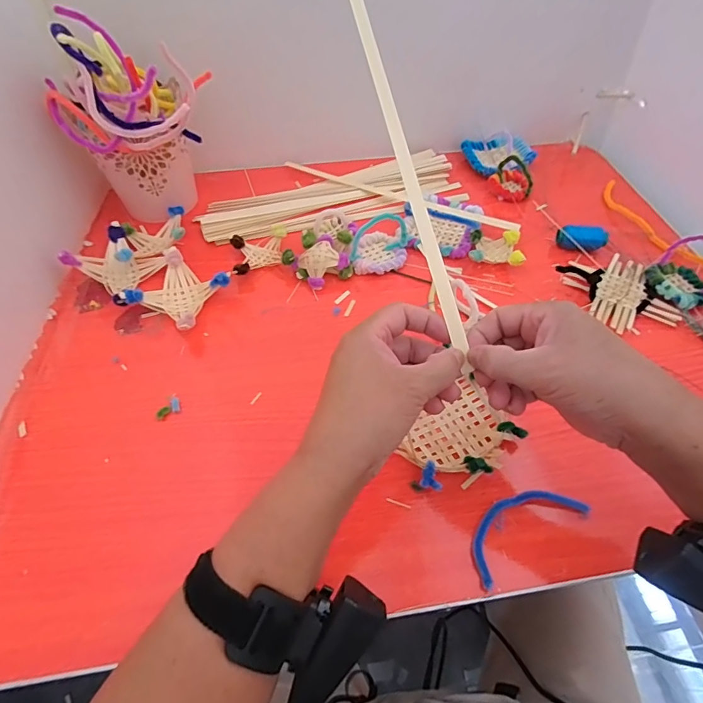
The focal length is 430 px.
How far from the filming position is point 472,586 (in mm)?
314

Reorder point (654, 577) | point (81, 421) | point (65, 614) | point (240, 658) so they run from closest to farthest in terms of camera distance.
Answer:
point (240, 658)
point (654, 577)
point (65, 614)
point (81, 421)

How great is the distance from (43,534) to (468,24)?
2.431 feet

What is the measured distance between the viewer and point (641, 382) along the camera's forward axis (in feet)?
0.753

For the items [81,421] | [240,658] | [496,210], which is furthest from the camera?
[496,210]

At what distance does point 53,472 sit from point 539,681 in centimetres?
52.0

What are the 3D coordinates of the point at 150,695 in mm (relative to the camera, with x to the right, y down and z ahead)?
(-93, 160, 201)

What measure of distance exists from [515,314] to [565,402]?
0.070m

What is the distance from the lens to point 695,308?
465mm

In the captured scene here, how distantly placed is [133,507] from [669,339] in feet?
1.771

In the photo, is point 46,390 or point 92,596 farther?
point 46,390

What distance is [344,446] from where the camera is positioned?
0.235 m

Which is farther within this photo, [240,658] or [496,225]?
[496,225]

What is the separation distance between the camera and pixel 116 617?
12.15 inches

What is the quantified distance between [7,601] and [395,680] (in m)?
1.168

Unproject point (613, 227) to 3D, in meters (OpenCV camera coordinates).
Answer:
(0.350, -0.166, 0.577)

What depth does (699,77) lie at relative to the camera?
19.87 inches

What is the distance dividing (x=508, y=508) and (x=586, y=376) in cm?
15.8

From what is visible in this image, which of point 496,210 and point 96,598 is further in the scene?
point 496,210

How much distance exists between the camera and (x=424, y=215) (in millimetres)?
298

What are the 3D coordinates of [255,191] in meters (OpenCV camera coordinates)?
(-0.136, -0.226, 0.613)

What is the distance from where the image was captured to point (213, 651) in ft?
0.699

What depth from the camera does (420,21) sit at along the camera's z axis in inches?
23.56
